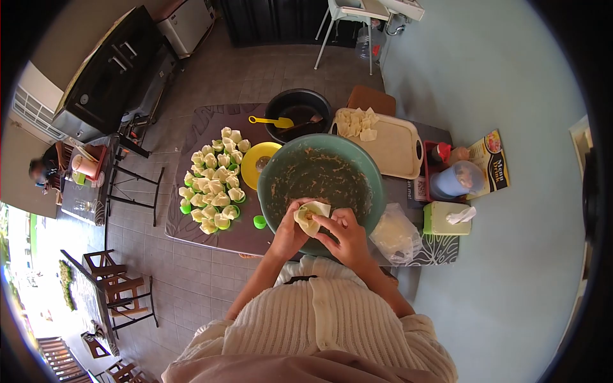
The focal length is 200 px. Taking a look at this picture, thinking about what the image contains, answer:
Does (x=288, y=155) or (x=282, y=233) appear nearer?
(x=282, y=233)

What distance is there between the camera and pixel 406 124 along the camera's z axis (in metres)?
0.689

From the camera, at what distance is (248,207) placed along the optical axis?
0.686 m

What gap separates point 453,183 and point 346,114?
46.8 centimetres

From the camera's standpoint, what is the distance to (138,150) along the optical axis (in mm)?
1492

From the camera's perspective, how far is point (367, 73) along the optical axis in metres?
1.644

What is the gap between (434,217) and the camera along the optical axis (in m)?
0.565

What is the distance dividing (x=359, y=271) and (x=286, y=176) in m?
0.412

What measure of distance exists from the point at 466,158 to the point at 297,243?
666 millimetres

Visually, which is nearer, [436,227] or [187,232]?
[436,227]

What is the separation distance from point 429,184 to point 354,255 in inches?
21.03

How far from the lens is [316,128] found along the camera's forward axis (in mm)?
724

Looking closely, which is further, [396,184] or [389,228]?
[396,184]

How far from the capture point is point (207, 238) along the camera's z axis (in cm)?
65.5

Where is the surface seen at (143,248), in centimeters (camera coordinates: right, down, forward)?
(-146.7, 48.5, 138.0)

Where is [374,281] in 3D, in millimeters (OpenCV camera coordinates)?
(145, 161, 331)

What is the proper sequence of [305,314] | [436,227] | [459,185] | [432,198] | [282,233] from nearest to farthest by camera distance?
[305,314]
[282,233]
[459,185]
[436,227]
[432,198]

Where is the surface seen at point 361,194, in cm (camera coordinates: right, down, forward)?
(20.7, -0.9, 62.6)

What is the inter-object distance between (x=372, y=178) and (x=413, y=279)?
798mm

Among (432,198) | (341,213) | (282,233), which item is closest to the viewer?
(341,213)

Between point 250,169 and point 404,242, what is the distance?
0.557m

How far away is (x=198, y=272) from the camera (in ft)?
4.438

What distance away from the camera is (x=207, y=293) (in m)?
1.307
